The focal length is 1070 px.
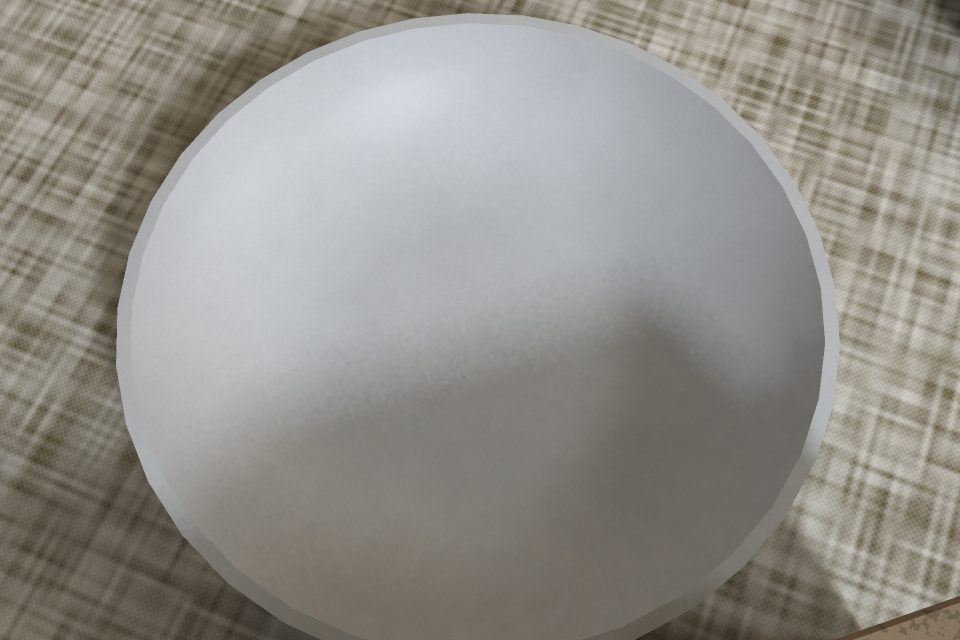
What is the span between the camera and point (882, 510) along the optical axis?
0.770 feet

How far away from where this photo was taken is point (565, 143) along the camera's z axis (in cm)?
26.1

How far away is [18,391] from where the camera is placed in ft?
0.811

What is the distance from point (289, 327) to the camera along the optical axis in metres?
0.248

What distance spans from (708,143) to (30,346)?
0.542 ft

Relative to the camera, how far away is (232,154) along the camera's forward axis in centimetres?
24.5

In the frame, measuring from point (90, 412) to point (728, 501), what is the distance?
5.63 inches

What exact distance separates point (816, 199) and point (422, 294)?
102 millimetres

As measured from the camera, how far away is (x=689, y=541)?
0.213 meters

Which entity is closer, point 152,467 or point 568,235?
point 152,467

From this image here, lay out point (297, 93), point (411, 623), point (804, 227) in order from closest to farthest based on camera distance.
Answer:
point (411, 623) < point (804, 227) < point (297, 93)

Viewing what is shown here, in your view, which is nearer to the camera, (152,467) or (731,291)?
(152,467)

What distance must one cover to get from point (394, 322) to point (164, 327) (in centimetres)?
5.2

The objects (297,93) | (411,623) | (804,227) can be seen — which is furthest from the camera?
(297,93)

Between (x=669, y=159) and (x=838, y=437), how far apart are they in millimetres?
75

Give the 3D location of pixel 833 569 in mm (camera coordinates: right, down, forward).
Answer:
(76, 53, 229)

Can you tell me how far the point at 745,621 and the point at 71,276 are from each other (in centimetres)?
17.5

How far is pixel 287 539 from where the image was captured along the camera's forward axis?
0.711 feet

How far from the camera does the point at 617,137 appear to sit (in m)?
0.257

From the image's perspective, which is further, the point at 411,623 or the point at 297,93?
the point at 297,93

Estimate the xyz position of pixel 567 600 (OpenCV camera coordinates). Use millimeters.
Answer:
(17, 55, 210)

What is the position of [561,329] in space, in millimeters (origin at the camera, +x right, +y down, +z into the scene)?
(19, 2, 248)

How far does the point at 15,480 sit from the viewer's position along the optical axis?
238 millimetres
